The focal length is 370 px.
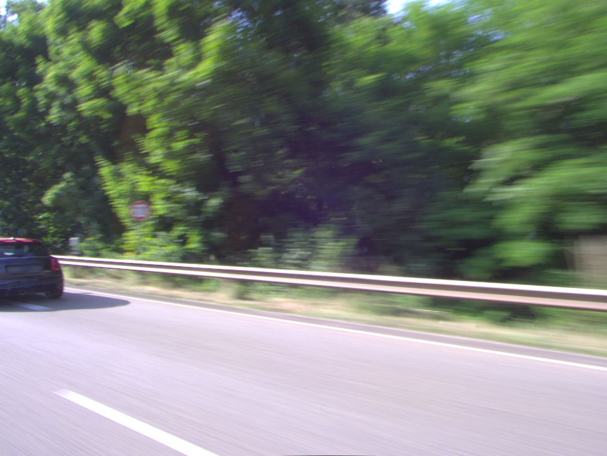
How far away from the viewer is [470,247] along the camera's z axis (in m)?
13.0

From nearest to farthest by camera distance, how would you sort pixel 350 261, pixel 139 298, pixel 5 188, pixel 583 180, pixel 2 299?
pixel 2 299
pixel 583 180
pixel 139 298
pixel 350 261
pixel 5 188

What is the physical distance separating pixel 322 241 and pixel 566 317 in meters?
7.46

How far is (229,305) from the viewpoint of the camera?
327 inches

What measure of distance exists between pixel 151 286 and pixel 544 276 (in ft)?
34.6

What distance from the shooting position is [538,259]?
833 centimetres

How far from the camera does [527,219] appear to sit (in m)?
8.28

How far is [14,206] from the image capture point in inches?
901

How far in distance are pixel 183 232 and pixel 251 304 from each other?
6.97m

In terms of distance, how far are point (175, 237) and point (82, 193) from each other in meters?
5.54

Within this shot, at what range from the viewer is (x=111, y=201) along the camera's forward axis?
60.8 feet

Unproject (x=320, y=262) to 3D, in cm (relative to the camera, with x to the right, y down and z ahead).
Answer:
(52, 100, 1124)

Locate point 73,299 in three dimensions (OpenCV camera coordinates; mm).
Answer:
(-5305, 1587, 8931)

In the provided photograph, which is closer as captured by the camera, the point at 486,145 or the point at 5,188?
the point at 486,145

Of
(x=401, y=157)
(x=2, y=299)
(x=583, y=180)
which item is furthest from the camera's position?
(x=401, y=157)

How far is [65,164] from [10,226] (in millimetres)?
5827

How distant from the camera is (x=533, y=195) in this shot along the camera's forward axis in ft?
26.6

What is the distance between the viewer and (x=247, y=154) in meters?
11.2

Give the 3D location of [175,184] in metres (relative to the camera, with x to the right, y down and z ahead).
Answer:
(-5.32, -1.72, 15.95)

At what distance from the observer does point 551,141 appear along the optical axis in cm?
858

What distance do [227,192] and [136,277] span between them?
4260 millimetres

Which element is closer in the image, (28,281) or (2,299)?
(2,299)

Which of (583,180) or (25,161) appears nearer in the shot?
(583,180)
